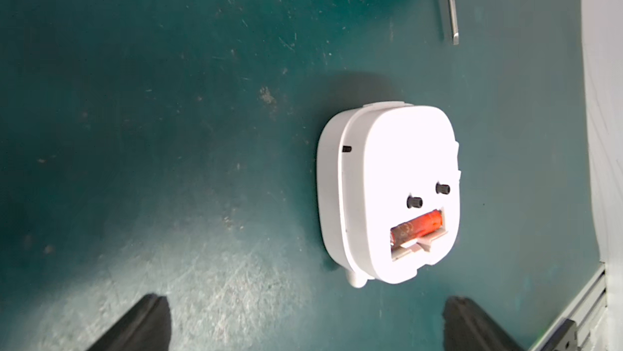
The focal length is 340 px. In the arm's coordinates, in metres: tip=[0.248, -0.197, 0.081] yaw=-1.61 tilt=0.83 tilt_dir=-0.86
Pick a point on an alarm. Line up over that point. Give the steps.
Alarm: pixel (390, 193)
Spot straight below the gripper: (209, 256)
Error right in the image ≈ 0.083 m
Error up in the image ≈ 0.022 m
Image right, in the arm's axes = (cos(yaw), sin(yaw)) = (cos(-1.61), sin(-1.61)) = (-0.039, -0.999)
Image up, in the arm's axes = (-sin(yaw), cos(yaw)) = (0.999, -0.039)
Move = error right × image right + error up × image up = 0.083 × (-0.039, -0.999) + 0.022 × (0.999, -0.039) = (0.019, -0.084) m
Target = tip + move = (0.248, -0.197) + (0.019, -0.084) = (0.267, -0.281) m
Distance to move = √(0.019² + (-0.084)²) = 0.086 m
Lined up before the move (within 0.02 m)? 0.086 ≥ 0.02, so no
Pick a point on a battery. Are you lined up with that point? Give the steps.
Battery: pixel (418, 229)
Spot straight below the gripper: (209, 256)
Error right in the image ≈ 0.110 m
Error up in the image ≈ 0.001 m
Image right, in the arm's axes = (cos(yaw), sin(yaw)) = (cos(-1.61), sin(-1.61)) = (-0.039, -0.999)
Image up, in the arm's axes = (-sin(yaw), cos(yaw)) = (0.999, -0.039)
Move = error right × image right + error up × image up = 0.110 × (-0.039, -0.999) + 0.001 × (0.999, -0.039) = (-0.003, -0.110) m
Target = tip + move = (0.248, -0.197) + (-0.003, -0.110) = (0.245, -0.307) m
Distance to move = √((-0.003)² + (-0.110)²) = 0.110 m
Lined up (within 0.02 m)? 0.110 ≥ 0.02, so no
